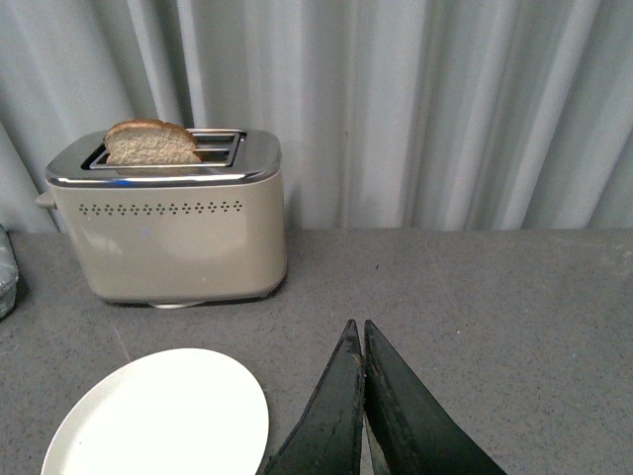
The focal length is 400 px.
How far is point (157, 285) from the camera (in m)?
0.474
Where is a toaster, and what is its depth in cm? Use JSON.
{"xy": [173, 233], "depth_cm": 43.3}
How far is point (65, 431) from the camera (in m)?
0.347
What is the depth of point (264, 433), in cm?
35.0
